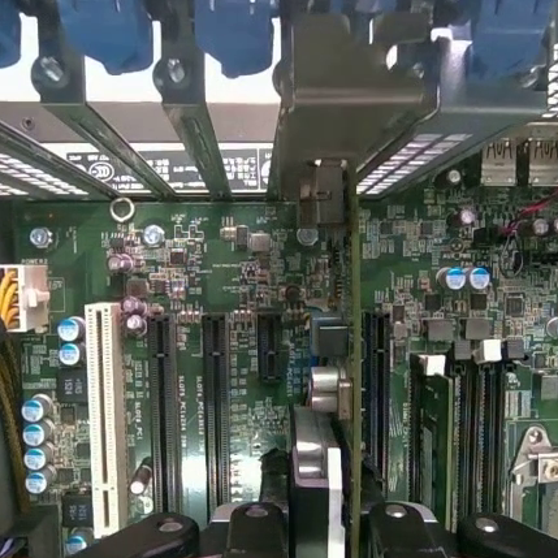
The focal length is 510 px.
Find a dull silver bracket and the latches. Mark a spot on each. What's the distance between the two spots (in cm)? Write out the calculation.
Dull silver bracket: pixel (334, 96), depth ≈ 8.9 cm
Latches: pixel (93, 26), depth ≈ 7.3 cm
Gap in the image plane ≈ 3.7 cm
Depth gap = 8.9 - 7.3 = 1.6 cm
Distance = √(gap in the image plane² + depth gap²) = √(3.7² + 1.6²) = 4.0 cm
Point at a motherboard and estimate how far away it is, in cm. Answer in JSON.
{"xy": [432, 254], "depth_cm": 20.0}
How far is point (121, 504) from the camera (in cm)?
19.0
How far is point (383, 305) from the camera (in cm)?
20.0
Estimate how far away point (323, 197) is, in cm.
13.7
